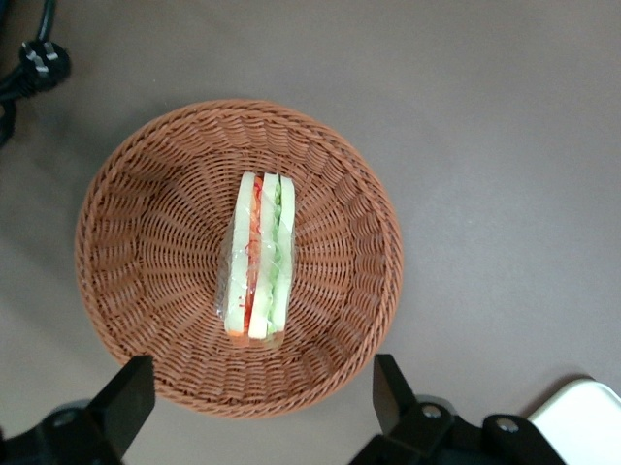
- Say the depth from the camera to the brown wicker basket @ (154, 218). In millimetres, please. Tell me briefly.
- 368 mm, roughly.
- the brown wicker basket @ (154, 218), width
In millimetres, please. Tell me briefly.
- About 289 mm.
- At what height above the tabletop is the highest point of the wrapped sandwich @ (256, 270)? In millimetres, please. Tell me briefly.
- Its top is 121 mm up.
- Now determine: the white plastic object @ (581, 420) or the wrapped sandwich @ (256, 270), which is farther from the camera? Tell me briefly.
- The white plastic object is further away.
